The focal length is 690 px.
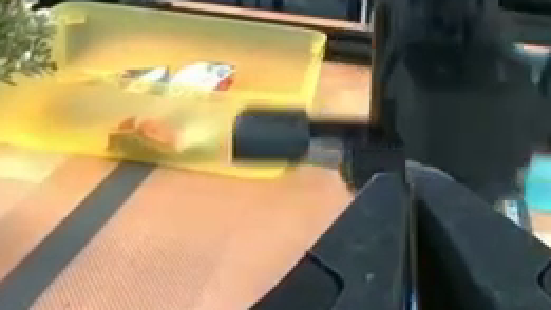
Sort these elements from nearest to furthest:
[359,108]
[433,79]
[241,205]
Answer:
[433,79] < [241,205] < [359,108]

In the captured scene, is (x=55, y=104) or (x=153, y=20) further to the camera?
(x=153, y=20)

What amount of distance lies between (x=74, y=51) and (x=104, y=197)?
24.3cm

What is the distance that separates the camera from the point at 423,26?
27.4 centimetres

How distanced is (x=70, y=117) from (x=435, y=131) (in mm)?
318

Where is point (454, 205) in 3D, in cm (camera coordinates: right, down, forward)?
(2.3, 0.6, 8.9)

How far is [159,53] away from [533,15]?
61.3 centimetres

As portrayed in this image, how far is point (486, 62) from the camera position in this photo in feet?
0.85

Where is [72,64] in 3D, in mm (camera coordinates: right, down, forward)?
(-193, -89, 666)

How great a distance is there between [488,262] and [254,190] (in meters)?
0.41

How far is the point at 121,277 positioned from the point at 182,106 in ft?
0.44

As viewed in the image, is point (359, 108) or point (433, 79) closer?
point (433, 79)

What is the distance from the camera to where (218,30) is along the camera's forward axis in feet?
2.12

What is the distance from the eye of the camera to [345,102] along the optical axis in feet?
2.13

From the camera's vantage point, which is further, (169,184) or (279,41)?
(279,41)

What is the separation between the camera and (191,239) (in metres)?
0.43

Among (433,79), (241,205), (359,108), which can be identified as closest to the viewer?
(433,79)

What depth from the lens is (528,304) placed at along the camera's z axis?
6.4 centimetres

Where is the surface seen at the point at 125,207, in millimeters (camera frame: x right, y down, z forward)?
(-95, 33, 456)

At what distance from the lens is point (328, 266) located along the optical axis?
7.2 cm

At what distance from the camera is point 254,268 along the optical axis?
40.3 cm

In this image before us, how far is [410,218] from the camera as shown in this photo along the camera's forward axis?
0.09 meters

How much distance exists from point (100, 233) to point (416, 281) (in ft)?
1.18
